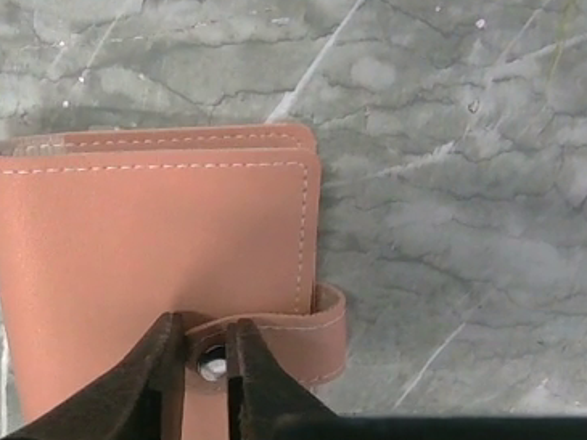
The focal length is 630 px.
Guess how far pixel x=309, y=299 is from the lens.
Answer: 0.153 metres
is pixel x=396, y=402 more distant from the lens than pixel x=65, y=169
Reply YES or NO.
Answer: YES
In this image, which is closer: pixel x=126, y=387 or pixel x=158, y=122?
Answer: Pixel x=126, y=387
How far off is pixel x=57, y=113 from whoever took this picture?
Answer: 0.142 metres
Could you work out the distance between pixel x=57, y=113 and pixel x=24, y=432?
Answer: 0.086 metres
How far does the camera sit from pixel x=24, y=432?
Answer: 0.077 metres
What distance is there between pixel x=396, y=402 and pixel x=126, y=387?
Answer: 0.105 metres
